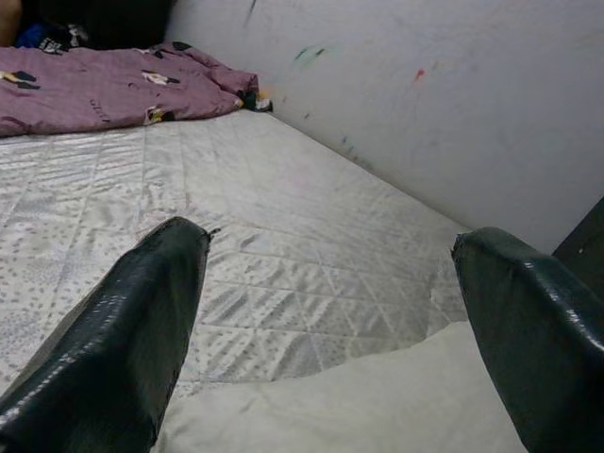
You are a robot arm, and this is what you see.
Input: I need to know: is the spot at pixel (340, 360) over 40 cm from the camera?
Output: yes
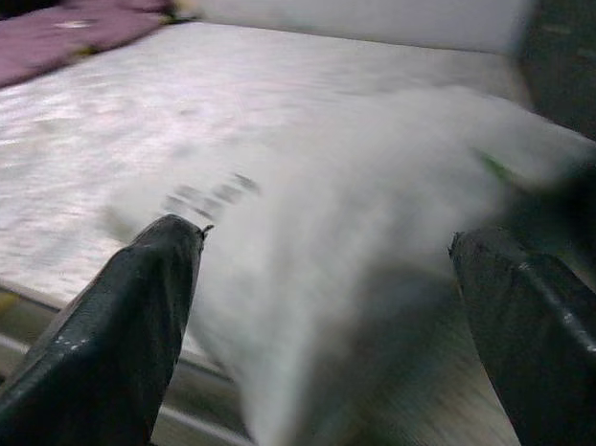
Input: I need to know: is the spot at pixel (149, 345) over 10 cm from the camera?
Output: no
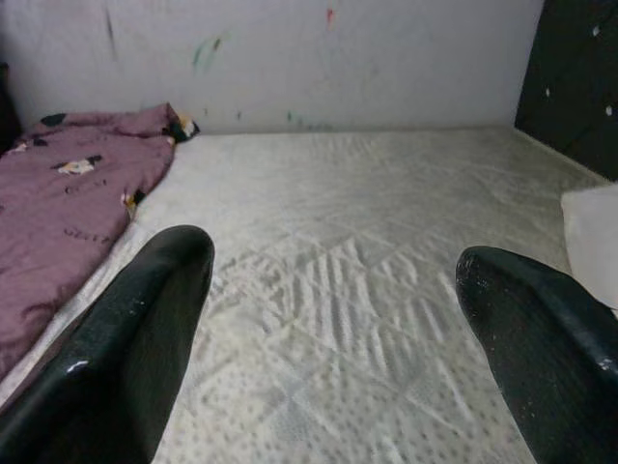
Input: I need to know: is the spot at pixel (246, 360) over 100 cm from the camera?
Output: no
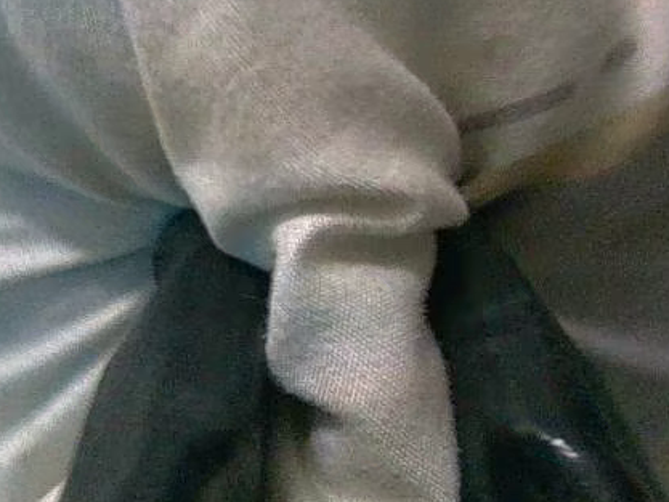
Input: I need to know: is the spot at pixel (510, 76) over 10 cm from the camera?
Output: no
